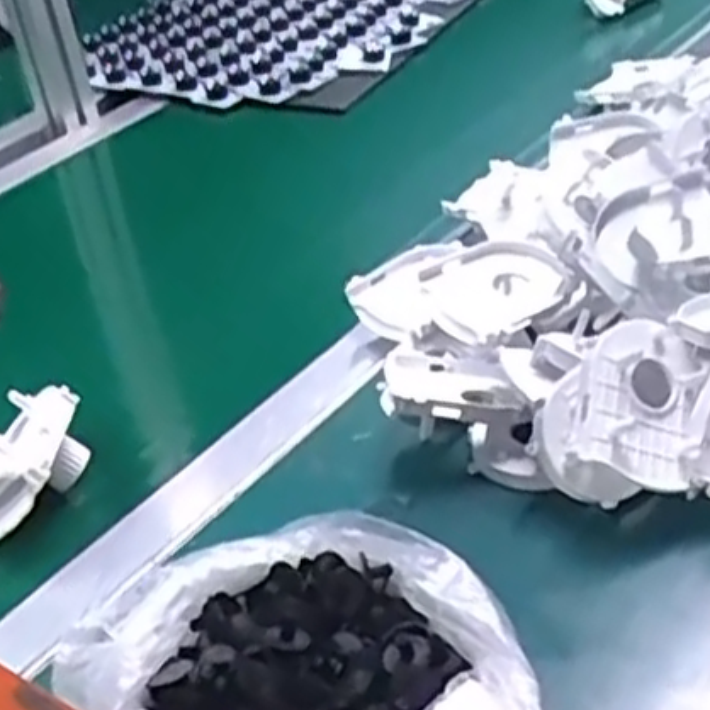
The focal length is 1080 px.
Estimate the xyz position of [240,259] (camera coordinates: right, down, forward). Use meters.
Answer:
(-0.110, -0.092, 1.040)

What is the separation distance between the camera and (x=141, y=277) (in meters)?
1.06

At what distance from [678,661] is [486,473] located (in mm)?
139

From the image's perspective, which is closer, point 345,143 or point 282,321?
point 345,143

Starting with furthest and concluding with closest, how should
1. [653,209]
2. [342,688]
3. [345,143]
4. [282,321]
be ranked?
[282,321] > [345,143] > [653,209] > [342,688]

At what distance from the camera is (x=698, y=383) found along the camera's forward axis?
507mm

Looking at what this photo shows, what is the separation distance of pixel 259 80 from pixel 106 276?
0.802ft

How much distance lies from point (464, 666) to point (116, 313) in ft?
2.40

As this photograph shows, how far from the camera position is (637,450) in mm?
498

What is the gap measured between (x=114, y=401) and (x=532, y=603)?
0.72 metres

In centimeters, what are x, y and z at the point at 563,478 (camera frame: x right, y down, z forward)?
(9.8, 5.8, 50.9)

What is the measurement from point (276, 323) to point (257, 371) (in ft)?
0.20

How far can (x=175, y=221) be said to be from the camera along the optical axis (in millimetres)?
1030

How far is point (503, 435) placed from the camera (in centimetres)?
53.6

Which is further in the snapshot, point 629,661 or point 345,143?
point 345,143

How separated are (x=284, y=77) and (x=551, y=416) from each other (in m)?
0.55

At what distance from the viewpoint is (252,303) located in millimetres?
1063

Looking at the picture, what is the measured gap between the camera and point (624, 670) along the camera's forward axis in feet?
1.45

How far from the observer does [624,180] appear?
0.69 meters

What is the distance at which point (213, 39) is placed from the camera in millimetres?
1058

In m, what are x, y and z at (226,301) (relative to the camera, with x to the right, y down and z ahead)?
(-0.127, -0.053, 1.067)

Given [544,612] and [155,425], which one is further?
[155,425]

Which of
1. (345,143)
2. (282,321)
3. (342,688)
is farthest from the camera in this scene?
(282,321)
